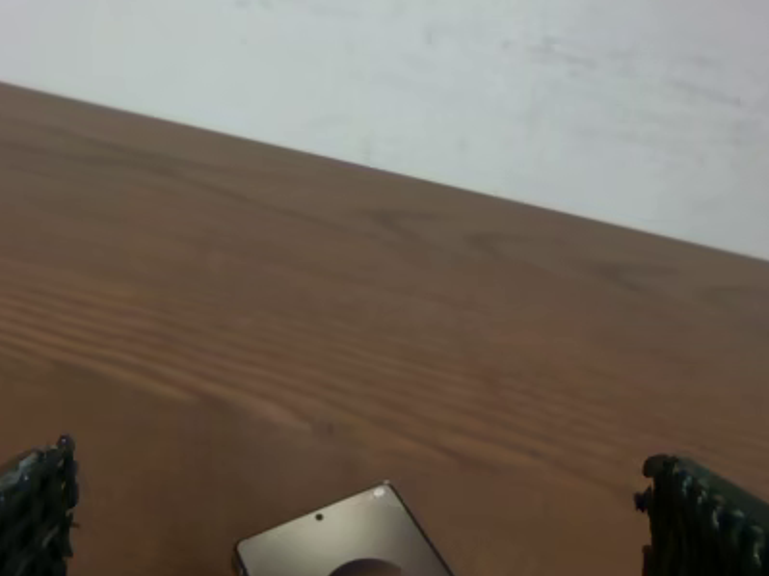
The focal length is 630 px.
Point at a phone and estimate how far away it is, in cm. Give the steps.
Position in the image: (342, 563)
Edge pixels: (236, 549), (434, 549)
Size in the image = 434 - 236 = 198 px
True size ≈ 8.2 cm
Distance = focal length * true size / size in the image = 630 * 8.2 / 198 = 26.1 cm
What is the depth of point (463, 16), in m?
0.542
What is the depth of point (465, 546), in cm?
28.1
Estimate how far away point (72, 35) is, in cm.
58.3
